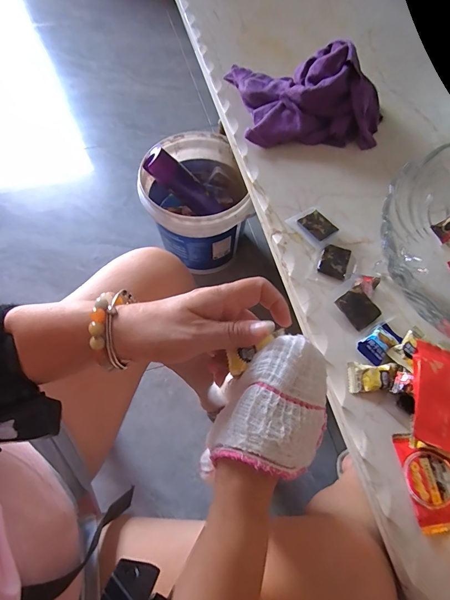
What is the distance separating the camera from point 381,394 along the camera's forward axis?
0.331 m

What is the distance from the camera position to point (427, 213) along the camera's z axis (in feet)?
1.246

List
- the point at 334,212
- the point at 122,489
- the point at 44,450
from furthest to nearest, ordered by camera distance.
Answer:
the point at 122,489 → the point at 334,212 → the point at 44,450

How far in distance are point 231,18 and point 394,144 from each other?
0.396 m

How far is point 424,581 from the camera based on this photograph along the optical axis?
274 mm

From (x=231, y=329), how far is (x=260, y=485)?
0.348 feet

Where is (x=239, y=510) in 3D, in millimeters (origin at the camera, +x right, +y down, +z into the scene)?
(10, 138, 217)

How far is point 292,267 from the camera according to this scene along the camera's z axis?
1.305ft

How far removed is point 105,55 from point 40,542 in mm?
1505

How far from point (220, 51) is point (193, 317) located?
1.827ft

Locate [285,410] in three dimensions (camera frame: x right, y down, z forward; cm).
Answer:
(4.1, 7.4, 22.3)

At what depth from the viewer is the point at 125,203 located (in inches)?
38.95

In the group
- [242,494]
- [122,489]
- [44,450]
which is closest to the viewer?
[242,494]

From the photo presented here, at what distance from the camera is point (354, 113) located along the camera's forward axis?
454 millimetres

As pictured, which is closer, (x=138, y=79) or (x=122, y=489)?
(x=122, y=489)

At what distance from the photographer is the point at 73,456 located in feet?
1.251

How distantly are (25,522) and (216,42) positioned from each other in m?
0.717

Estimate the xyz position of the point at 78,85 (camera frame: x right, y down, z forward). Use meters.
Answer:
(-0.524, -0.769, 1.188)

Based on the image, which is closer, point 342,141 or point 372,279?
point 372,279

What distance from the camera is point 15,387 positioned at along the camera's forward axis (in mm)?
249

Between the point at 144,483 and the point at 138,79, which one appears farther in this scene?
the point at 138,79

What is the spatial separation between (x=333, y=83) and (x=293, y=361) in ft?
1.303

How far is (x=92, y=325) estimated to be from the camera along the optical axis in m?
0.231
